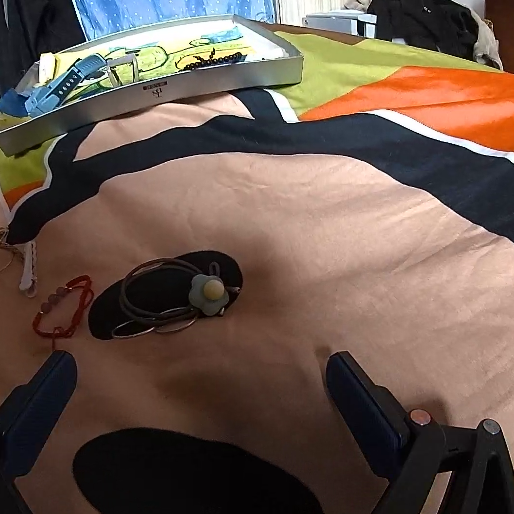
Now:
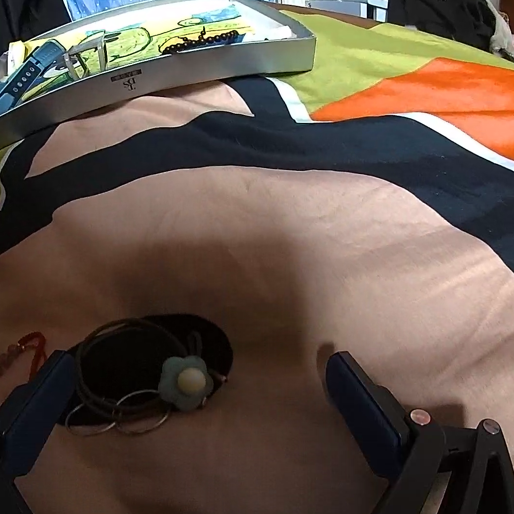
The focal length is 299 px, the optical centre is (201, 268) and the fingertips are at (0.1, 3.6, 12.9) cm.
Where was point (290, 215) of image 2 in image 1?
[282, 183]
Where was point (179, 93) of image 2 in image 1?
[195, 101]
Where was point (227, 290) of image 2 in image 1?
[238, 233]
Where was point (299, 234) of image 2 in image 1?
[288, 194]
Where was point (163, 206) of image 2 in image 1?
[188, 180]
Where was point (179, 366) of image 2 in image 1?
[205, 279]
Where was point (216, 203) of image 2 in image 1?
[228, 177]
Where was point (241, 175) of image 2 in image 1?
[246, 158]
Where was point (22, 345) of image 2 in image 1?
[69, 287]
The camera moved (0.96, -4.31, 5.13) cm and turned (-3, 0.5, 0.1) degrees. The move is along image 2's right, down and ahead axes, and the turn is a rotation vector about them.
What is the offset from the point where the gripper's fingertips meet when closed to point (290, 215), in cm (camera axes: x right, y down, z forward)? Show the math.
In image 1: (282, 183)
Lens distortion: too large to triangulate
Depth ~ 14.3 cm
Right of the camera ~ 4.5 cm
Down from the camera ~ -2.6 cm
From the fingertips = (right, down, depth) - fingertips = (4.5, -2.6, 14.3) - (0.1, 3.6, 12.9) = (4.4, -6.2, 1.4) cm
Would the fingertips close on that exact spot? no
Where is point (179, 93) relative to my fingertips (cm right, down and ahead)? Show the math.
In image 1: (195, 101)
Lens distortion: too large to triangulate
Depth ~ 21.8 cm
Right of the camera ~ -1.8 cm
Down from the camera ~ -14.6 cm
From the fingertips = (right, down, depth) - fingertips = (-1.8, -14.6, 21.8) - (0.1, 3.6, 12.9) = (-1.9, -18.2, 8.9) cm
Would the fingertips close on that exact spot? no
